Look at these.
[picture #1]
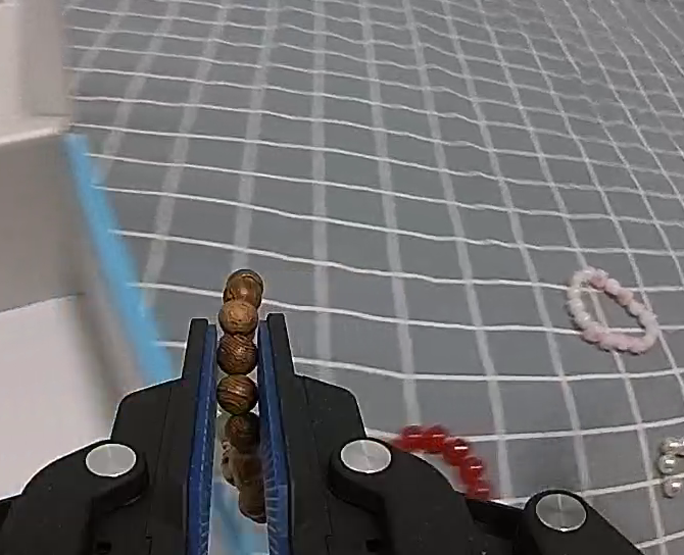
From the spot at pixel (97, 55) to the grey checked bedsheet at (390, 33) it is 29.4 centimetres.
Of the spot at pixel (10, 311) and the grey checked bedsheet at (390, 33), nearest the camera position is the spot at pixel (10, 311).
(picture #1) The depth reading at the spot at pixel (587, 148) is 54.8 centimetres.
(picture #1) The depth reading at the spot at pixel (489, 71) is 59.9 centimetres.
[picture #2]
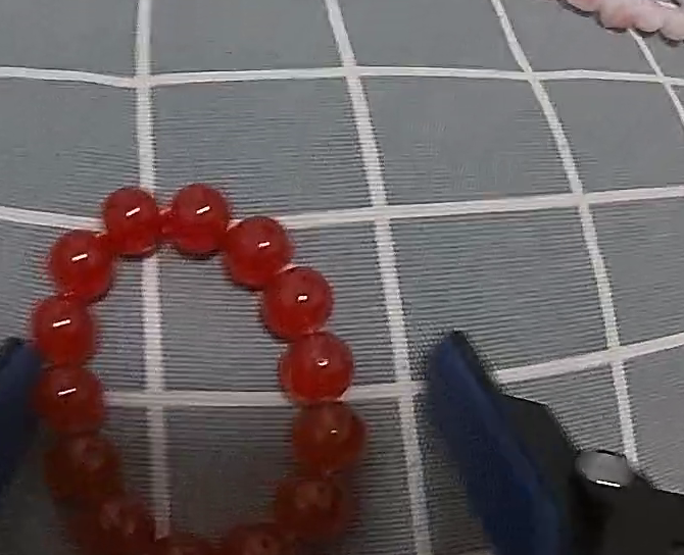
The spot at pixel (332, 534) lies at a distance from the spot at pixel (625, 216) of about 10.0 centimetres.
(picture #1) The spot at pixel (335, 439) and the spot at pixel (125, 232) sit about 30.8 centimetres from each other.
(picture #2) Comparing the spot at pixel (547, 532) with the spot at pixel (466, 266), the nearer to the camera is the spot at pixel (547, 532).
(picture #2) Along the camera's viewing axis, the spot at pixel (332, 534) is 10.9 centimetres out.
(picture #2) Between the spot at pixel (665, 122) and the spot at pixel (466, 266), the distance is 8.2 centimetres.
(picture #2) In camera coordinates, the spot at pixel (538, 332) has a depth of 13.1 centimetres.
